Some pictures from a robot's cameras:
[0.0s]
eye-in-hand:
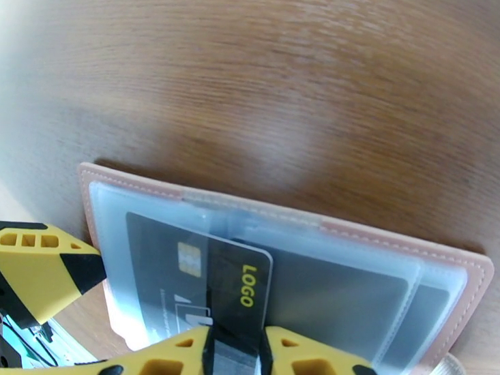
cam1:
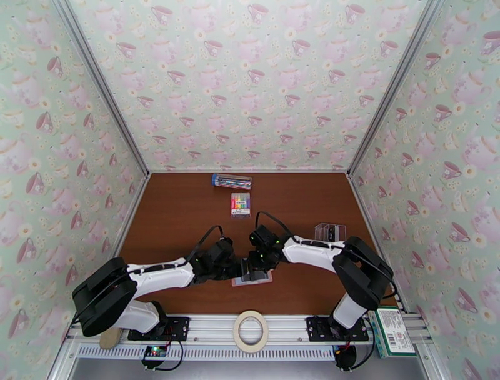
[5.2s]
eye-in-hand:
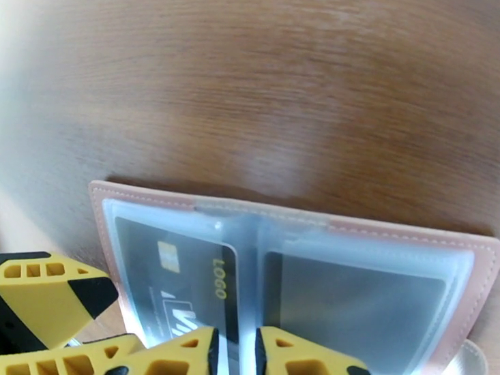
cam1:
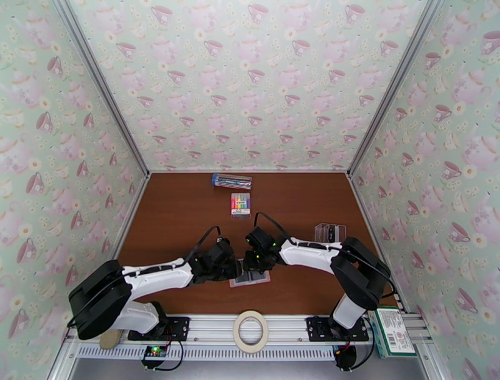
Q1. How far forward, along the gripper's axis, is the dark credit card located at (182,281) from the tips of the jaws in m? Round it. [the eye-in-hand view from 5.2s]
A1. 0.02m

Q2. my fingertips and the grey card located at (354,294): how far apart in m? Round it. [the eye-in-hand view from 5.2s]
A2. 0.04m

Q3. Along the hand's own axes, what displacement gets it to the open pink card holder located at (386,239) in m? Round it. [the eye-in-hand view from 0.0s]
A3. Right 0.04m; up 0.04m; back 0.00m

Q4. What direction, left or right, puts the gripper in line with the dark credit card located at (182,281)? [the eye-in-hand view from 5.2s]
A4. Left

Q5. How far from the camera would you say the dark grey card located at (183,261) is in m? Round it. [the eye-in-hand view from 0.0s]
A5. 0.10m

